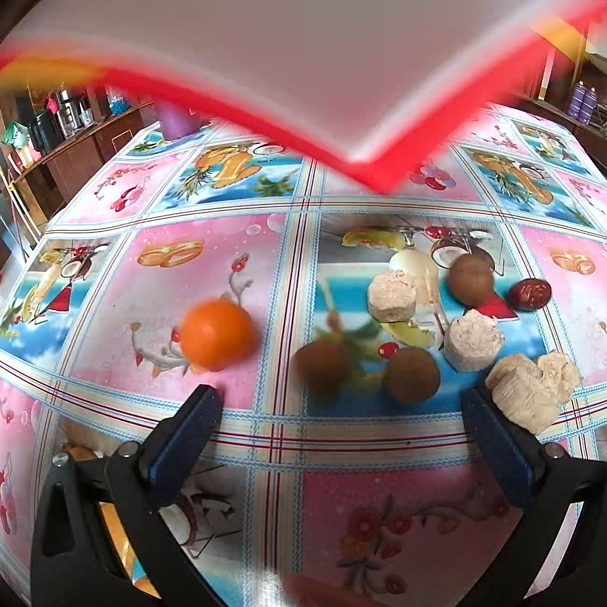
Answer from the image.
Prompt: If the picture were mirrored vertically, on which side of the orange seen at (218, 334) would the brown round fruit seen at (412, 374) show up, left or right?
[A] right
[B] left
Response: [A] right

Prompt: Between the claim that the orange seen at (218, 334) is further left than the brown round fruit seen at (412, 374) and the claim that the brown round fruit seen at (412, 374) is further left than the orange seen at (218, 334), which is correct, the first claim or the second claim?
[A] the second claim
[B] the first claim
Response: [B] the first claim

